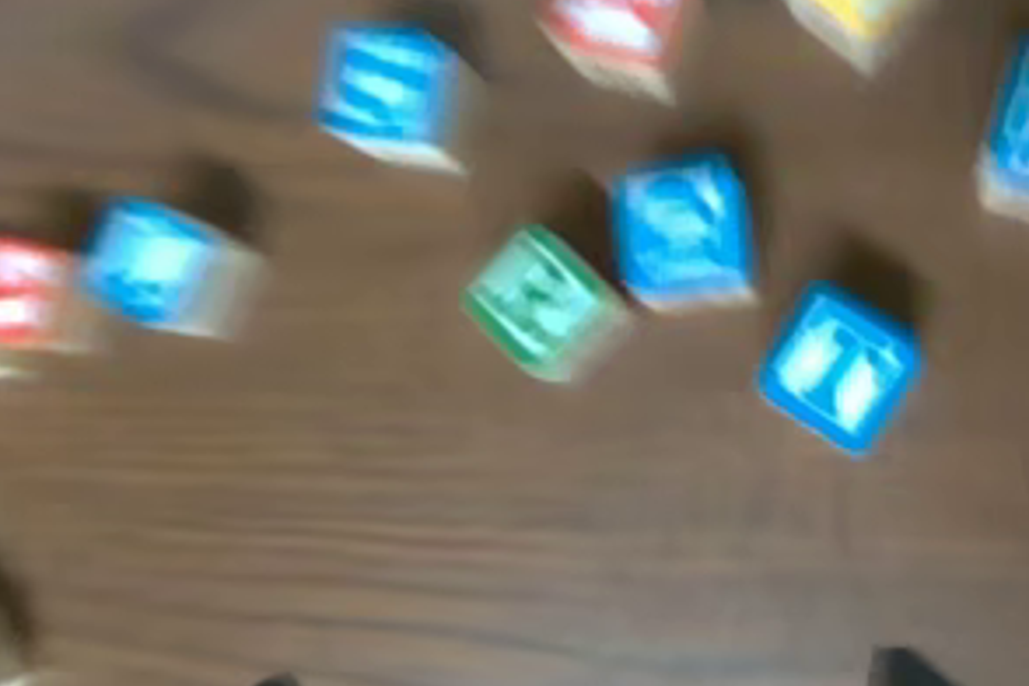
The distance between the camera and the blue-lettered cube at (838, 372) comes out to 282 mm.
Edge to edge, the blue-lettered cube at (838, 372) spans 32 mm.
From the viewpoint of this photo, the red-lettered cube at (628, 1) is 304 mm away.
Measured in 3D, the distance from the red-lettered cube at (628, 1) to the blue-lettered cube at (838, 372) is 113 mm.
